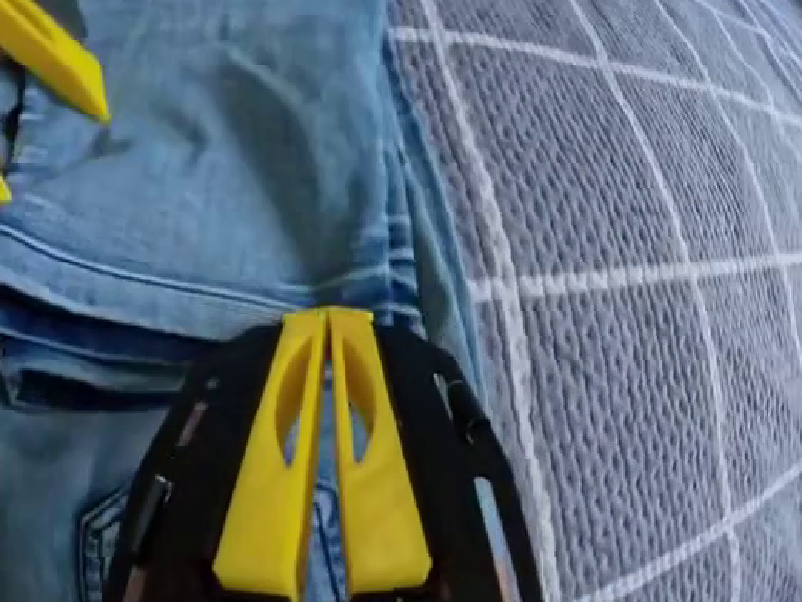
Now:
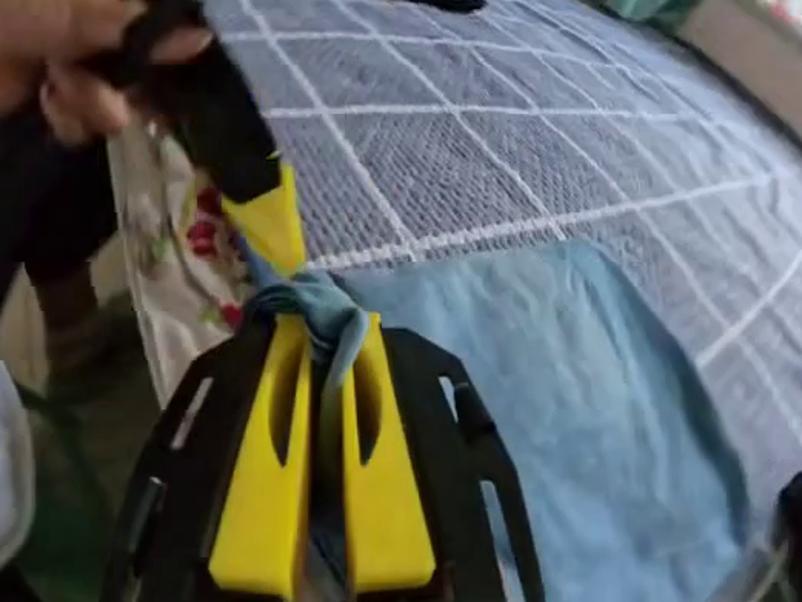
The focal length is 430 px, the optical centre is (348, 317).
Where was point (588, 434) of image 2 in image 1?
out of view
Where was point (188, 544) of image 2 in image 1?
on the gripper
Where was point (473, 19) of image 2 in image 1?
out of view
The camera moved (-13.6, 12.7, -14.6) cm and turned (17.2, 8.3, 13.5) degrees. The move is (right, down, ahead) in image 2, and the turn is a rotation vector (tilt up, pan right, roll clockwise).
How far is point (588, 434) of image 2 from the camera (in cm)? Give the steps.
In image 1: out of view, so can't triangulate
Estimated depth: about 23.8 cm
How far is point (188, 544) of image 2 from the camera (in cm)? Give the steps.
In image 1: it moves with the camera, so can't triangulate
Estimated depth: about 6.1 cm
